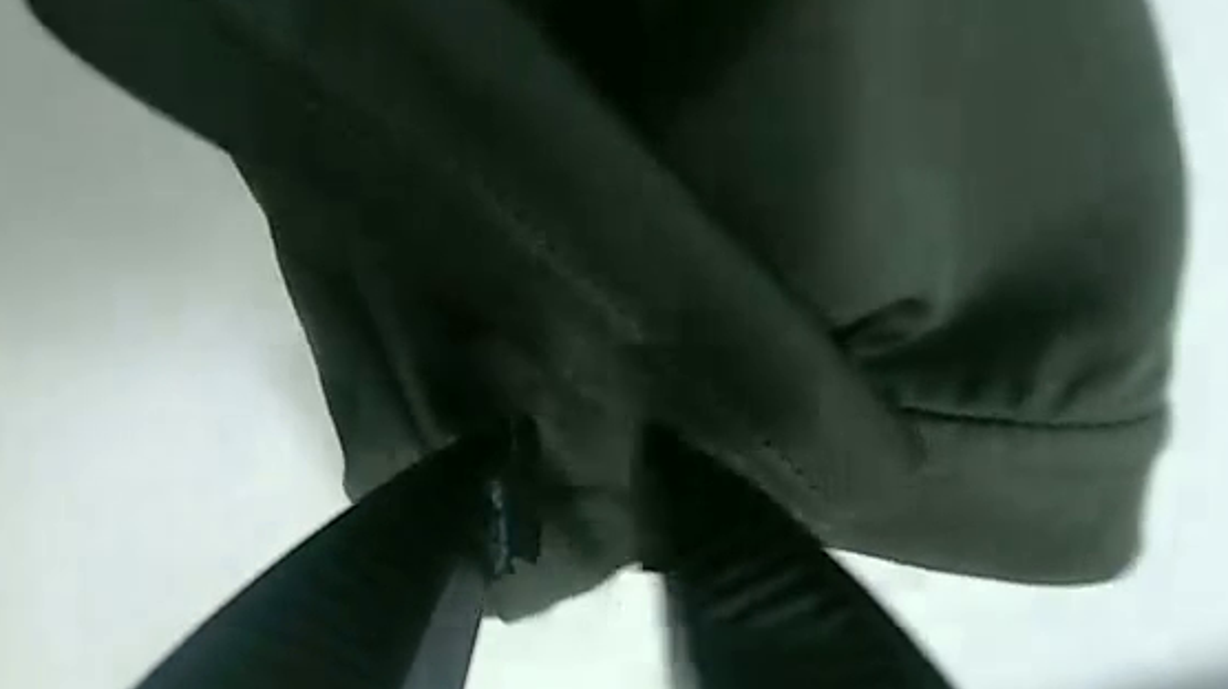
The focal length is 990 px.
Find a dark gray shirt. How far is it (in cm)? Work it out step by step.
Location: (705, 111)
Endpoints: (257, 198), (1184, 198)
Apparent size = 1184 - 257 = 927 px
Real size ~ 13.0 cm
Depth = focal length * real size / apparent size = 990 * 13.0 / 927 = 13.9 cm
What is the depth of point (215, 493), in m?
0.162
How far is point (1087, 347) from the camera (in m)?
0.144
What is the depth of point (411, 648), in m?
0.091
